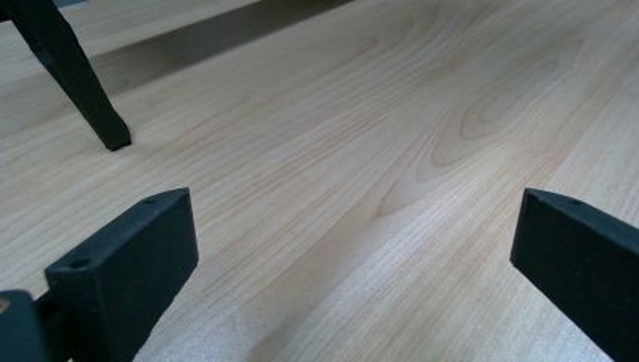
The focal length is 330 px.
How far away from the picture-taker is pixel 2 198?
0.16 metres

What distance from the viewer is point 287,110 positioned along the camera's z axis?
0.20 meters

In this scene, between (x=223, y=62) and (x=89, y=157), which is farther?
(x=223, y=62)

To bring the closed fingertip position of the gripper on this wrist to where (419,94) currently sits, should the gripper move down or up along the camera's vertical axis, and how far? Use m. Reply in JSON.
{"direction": "up", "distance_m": 0.064}

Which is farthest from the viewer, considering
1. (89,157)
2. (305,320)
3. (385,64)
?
(385,64)

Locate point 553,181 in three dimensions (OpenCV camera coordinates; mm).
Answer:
(113, 0, 156)

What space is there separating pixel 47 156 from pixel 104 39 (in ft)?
0.51

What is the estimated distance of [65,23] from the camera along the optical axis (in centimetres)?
13.9

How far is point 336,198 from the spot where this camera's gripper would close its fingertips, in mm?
40

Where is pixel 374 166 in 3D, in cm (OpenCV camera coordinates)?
(2.8, -0.8, 16.6)

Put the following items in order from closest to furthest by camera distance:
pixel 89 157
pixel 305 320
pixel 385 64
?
pixel 305 320, pixel 89 157, pixel 385 64

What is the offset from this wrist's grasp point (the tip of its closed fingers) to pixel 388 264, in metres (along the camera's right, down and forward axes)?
(0.017, 0.025, 0.015)

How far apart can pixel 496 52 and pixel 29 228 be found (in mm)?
307

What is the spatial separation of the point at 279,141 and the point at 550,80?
18.6 centimetres

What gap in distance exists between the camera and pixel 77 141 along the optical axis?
18.8cm

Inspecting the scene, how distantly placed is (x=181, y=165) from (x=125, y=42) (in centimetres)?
18.0

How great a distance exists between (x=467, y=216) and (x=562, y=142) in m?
0.08

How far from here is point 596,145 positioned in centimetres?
17.3

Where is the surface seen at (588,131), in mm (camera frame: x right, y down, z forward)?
(149, -28, 180)

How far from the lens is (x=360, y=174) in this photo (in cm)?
16.3

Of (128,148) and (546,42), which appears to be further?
(546,42)

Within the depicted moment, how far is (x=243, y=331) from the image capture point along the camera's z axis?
114 millimetres

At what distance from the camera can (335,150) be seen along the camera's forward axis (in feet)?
0.58

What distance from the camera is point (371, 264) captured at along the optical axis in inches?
5.08

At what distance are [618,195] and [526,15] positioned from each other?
218mm

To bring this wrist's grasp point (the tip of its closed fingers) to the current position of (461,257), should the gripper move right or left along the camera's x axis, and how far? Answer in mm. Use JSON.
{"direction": "right", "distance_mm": 47}

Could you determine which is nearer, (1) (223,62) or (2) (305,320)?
(2) (305,320)
